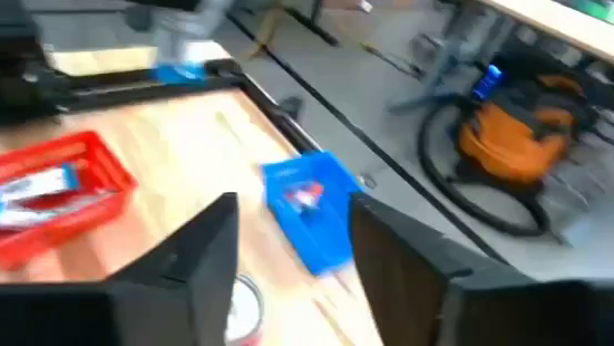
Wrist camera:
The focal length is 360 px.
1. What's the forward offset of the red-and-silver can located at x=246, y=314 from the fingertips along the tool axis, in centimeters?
9.8 centimeters
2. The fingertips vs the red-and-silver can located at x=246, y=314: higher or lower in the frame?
higher
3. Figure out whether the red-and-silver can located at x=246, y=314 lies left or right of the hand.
left
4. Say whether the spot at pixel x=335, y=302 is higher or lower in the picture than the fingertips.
lower
